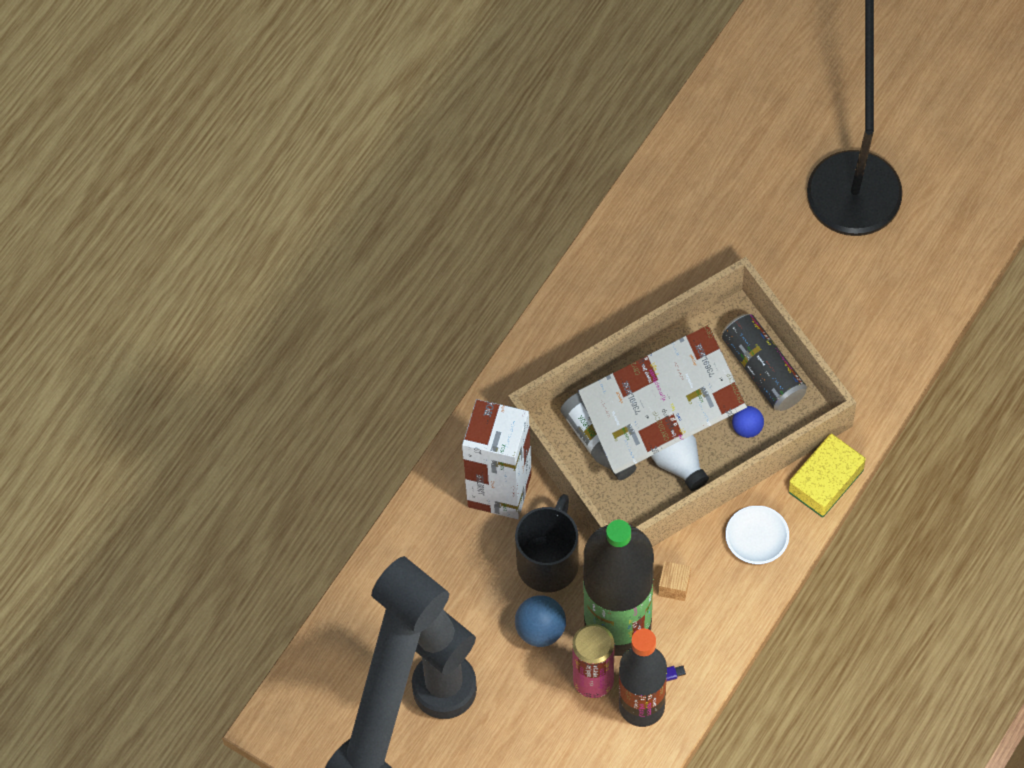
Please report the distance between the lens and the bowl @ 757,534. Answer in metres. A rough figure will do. 4.5 m
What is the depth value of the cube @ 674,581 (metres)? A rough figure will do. 4.4 m
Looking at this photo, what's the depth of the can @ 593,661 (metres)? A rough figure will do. 4.3 m
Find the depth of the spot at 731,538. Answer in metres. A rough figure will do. 4.5 m
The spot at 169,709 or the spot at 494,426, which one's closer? The spot at 494,426
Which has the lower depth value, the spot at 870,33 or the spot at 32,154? The spot at 870,33
